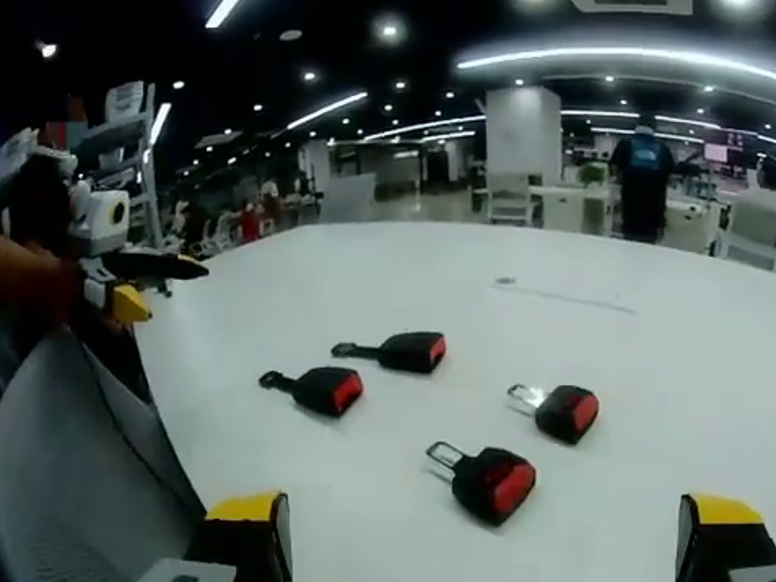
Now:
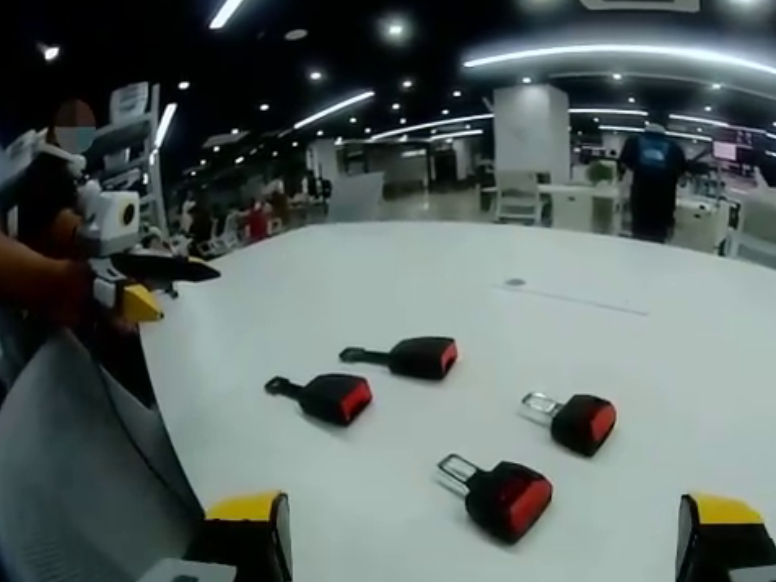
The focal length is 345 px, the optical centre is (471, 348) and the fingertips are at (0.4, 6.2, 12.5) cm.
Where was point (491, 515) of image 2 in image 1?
[477, 497]
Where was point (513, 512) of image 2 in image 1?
[497, 495]
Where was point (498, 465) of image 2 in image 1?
[484, 451]
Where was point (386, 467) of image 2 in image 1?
[377, 455]
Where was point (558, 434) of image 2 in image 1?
[542, 423]
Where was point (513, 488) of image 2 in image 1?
[498, 472]
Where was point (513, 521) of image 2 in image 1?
[498, 502]
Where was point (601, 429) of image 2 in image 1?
[583, 418]
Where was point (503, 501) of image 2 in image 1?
[488, 483]
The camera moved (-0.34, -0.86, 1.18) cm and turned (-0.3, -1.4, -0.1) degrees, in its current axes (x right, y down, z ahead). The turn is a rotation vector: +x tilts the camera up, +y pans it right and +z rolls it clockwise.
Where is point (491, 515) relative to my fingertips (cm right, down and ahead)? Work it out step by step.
Same point in image 1: (477, 497)
Lens distortion: too large to triangulate
Depth by eye ≈ 20.7 cm
Right of the camera ≈ 1.3 cm
Down from the camera ≈ 11.0 cm
Offset = (right, down, depth) - fingertips = (1.3, 11.0, 20.7) - (0.4, 6.2, 12.5) = (0.9, 4.8, 8.2) cm
Between the fingers? no
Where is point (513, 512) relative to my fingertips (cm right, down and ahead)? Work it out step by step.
Same point in image 1: (497, 495)
Lens distortion: too large to triangulate
Depth by eye ≈ 20.4 cm
Right of the camera ≈ 2.7 cm
Down from the camera ≈ 10.7 cm
Offset = (right, down, depth) - fingertips = (2.7, 10.7, 20.4) - (0.4, 6.2, 12.5) = (2.3, 4.5, 7.9) cm
Between the fingers? no
